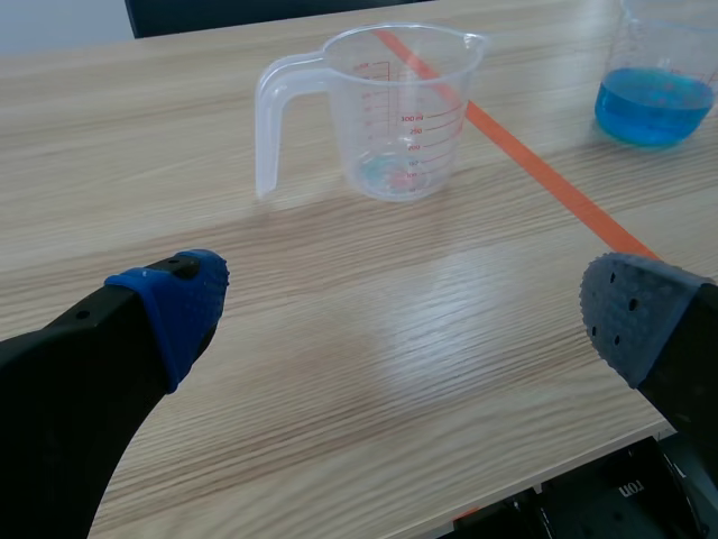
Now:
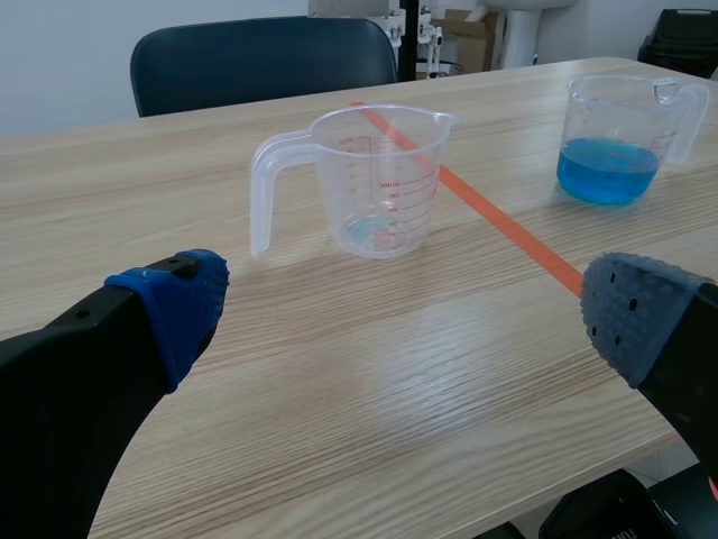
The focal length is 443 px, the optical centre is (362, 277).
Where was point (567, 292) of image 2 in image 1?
[601, 243]
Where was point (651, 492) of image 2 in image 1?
[663, 445]
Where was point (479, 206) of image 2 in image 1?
[507, 144]
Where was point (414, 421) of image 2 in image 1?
[431, 382]
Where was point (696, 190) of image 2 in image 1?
out of view
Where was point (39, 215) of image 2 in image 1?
[29, 146]
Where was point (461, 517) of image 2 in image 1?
[480, 486]
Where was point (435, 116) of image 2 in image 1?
[466, 37]
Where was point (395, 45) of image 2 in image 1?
out of view
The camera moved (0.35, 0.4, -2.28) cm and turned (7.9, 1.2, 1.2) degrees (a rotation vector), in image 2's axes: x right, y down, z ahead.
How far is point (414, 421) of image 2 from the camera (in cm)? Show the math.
In image 1: (431, 382)
Lens distortion: small
Corrected for the turn = (431, 382) rotated by (-7.9, -1.2, -1.2) degrees = (427, 447)
Disparity in y = 447 - 421 = 26 px
Pixels from centre = 447 - 277 = 170 px
Depth = (focal length * move down - pixels from centre * move ahead) / disparity = (443 * 0.4 - 170 * (-2.28)) / 26 = (177.2 - (-387.6)) / 26 = 564.8 / 26 = 21.7 cm
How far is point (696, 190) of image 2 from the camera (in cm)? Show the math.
In image 1: out of view, so can't triangulate
Estimated depth ≈ 40.0 cm
